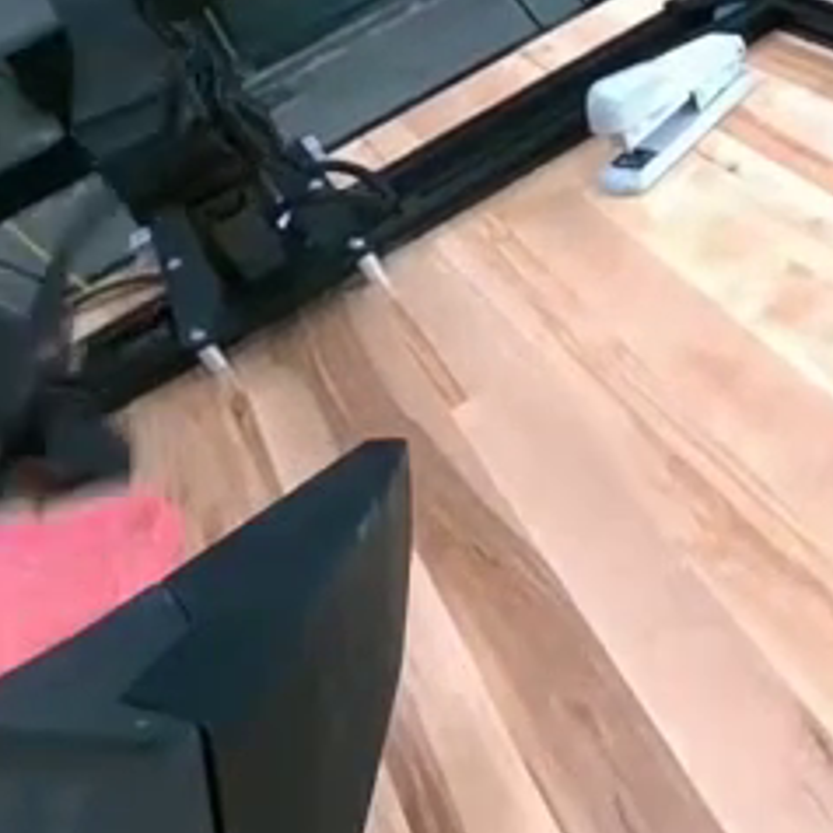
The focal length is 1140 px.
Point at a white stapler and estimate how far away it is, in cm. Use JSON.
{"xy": [656, 106], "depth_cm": 66.4}
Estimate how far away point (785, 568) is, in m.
0.412
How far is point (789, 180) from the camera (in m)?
0.609
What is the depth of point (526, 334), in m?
0.586
